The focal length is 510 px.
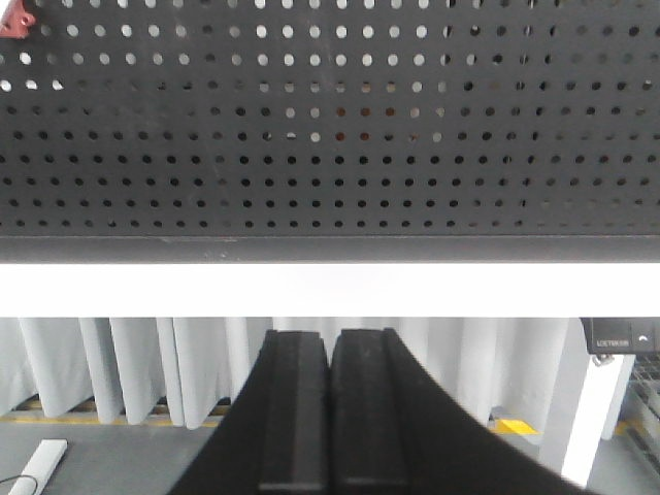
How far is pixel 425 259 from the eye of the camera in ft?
1.251

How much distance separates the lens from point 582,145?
342mm

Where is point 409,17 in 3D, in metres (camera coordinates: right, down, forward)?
(0.048, -0.128, 0.307)

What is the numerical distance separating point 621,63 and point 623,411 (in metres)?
1.342

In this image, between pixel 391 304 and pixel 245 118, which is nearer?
pixel 245 118

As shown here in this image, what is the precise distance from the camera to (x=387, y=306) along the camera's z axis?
36.5cm

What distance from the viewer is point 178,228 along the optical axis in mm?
366

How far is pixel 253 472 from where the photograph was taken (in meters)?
0.069

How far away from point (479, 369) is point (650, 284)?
3.109 feet

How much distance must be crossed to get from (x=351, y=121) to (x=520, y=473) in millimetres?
286

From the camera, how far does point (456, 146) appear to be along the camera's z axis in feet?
1.120

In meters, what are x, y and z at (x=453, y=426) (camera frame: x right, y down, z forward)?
(0.019, 0.030, 0.078)

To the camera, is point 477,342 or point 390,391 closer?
point 390,391

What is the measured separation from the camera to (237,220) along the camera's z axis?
1.192 ft

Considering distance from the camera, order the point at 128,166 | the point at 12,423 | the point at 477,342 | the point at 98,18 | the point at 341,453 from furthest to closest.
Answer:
the point at 12,423 → the point at 477,342 → the point at 128,166 → the point at 98,18 → the point at 341,453

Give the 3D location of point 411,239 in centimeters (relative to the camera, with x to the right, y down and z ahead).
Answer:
(6.0, 0.7, 37.2)

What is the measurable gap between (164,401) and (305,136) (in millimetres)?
1232

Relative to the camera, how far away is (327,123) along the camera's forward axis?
33.3 cm

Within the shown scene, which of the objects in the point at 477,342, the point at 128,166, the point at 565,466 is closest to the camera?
the point at 128,166

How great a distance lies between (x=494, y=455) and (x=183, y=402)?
4.423ft

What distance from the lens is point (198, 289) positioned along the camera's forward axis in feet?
1.209

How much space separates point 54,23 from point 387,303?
0.914ft

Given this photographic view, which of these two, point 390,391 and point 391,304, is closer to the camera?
point 390,391
